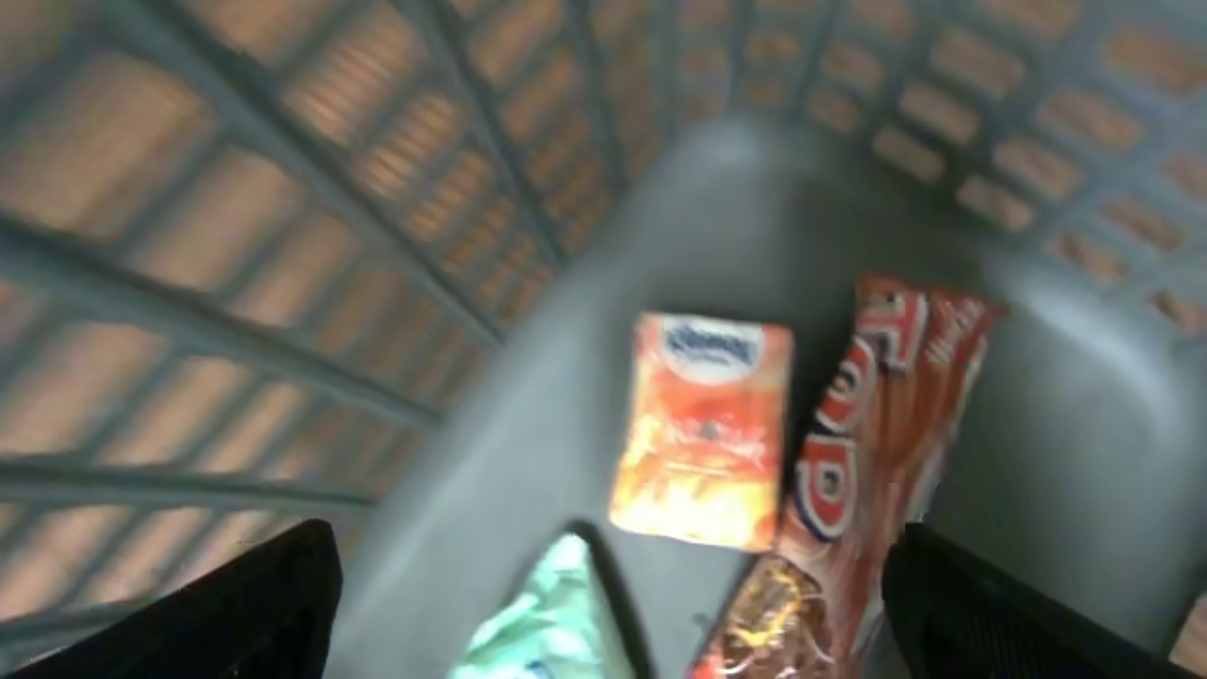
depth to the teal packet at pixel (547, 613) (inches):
7.4
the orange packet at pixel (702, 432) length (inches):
2.9
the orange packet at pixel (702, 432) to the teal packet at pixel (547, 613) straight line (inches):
2.9
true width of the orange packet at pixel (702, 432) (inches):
2.0
